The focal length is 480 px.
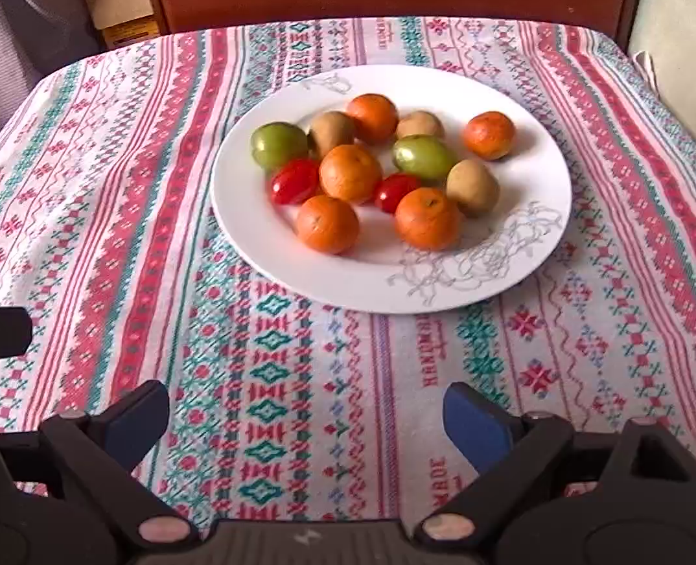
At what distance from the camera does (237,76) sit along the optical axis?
355 mm

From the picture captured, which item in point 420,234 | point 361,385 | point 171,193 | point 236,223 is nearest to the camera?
point 361,385

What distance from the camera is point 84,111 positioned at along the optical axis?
1.162 feet

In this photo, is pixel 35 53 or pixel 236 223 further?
pixel 35 53

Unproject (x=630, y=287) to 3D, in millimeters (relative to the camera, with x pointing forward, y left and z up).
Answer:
(226, -151, -3)

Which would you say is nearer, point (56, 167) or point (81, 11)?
point (56, 167)

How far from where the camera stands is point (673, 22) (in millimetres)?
300

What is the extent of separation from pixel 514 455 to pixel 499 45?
383 mm

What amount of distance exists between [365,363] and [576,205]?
160 millimetres

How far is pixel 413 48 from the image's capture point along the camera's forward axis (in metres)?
0.364

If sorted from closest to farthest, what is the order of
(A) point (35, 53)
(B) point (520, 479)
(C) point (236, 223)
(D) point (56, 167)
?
(B) point (520, 479), (C) point (236, 223), (D) point (56, 167), (A) point (35, 53)

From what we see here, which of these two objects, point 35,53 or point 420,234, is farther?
point 35,53

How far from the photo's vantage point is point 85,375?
21.0 centimetres

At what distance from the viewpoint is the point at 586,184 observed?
0.893ft

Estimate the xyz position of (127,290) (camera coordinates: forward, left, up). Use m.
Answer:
(0.241, 0.119, -0.005)

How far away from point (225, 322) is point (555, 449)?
6.97 inches

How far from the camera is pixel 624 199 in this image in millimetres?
260

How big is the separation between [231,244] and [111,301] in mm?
74

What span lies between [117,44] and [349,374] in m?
0.568

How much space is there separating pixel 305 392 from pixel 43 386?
13.6cm

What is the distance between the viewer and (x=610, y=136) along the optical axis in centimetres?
30.0

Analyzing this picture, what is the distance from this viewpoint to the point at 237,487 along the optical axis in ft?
0.578

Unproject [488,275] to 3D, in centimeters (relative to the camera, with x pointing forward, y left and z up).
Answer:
(22.1, -6.6, 0.3)
